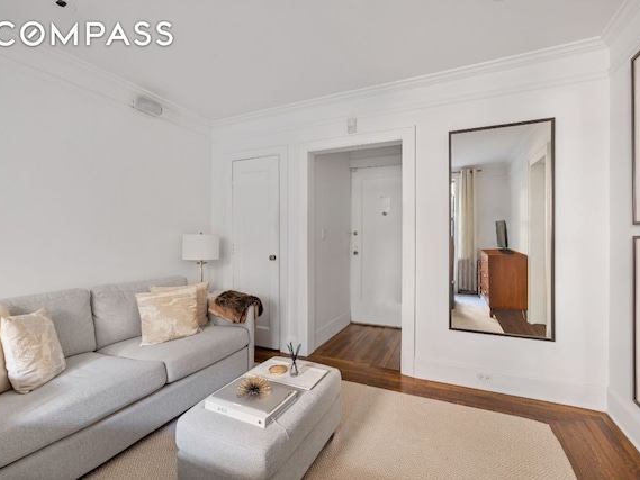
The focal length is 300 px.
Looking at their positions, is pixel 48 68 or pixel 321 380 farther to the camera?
pixel 48 68

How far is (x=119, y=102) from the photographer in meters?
2.73

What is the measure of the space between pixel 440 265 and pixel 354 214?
6.22ft

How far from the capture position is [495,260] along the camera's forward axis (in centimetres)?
248

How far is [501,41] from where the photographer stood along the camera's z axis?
82.0 inches

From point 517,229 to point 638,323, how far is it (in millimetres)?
903

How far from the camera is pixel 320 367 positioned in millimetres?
1905

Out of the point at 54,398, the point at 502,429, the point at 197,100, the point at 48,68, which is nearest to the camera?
the point at 54,398

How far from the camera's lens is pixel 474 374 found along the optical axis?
2.44 meters

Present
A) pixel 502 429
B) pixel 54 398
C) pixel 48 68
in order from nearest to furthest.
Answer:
pixel 54 398 < pixel 502 429 < pixel 48 68

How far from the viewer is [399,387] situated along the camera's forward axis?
2.48 meters

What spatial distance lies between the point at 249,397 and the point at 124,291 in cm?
168

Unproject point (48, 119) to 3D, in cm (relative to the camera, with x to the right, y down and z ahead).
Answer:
(-199, -88, 229)

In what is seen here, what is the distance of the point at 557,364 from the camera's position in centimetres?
220

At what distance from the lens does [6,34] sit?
2.07 metres

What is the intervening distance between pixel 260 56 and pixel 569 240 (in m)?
2.71

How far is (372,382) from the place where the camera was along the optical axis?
2.57 m

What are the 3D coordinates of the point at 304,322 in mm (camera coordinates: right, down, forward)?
(-158, 864, 3178)

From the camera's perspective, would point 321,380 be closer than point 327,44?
Yes

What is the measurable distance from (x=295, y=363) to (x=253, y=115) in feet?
8.80

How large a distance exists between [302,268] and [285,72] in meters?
1.83

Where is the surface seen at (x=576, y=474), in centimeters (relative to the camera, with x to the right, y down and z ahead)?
(134, 123, 152)

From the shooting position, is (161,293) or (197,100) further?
(197,100)
